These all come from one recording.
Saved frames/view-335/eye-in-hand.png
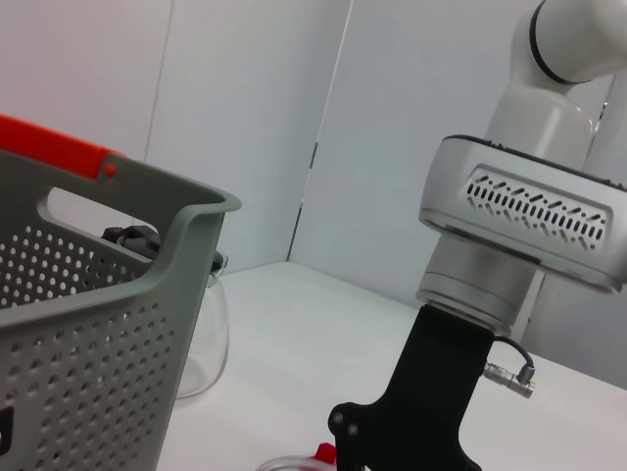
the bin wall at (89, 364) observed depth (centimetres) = 28
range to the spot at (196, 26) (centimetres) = 64
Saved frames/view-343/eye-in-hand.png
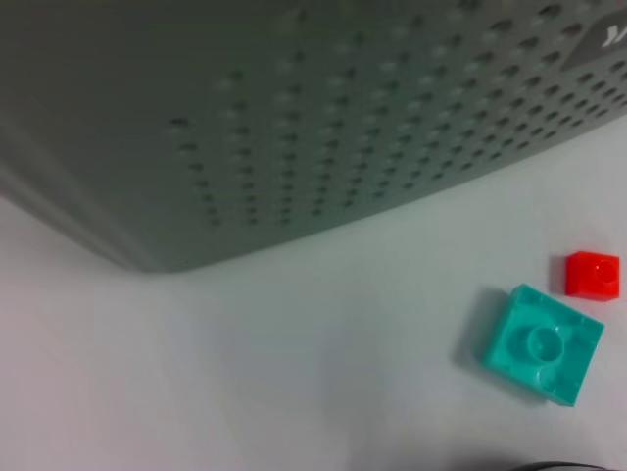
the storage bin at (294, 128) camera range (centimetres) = 12
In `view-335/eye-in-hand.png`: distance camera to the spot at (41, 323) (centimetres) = 24
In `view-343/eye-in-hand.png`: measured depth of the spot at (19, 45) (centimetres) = 8
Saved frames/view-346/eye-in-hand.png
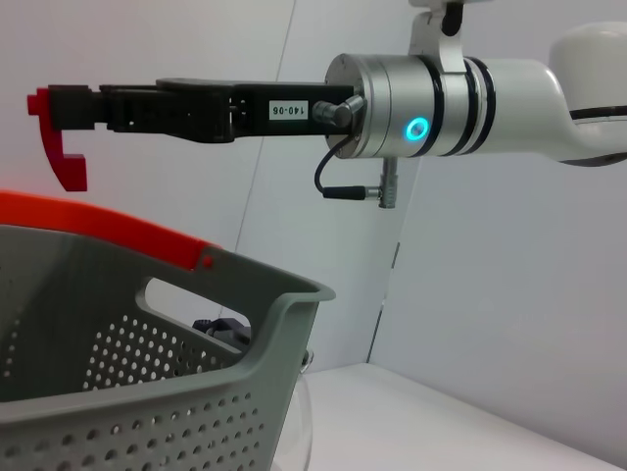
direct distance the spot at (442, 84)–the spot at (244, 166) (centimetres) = 33
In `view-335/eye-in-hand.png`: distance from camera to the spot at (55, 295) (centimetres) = 44
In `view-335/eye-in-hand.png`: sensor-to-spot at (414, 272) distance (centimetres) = 95
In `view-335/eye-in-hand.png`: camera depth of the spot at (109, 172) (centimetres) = 42
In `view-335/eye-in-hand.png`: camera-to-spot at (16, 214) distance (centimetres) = 45
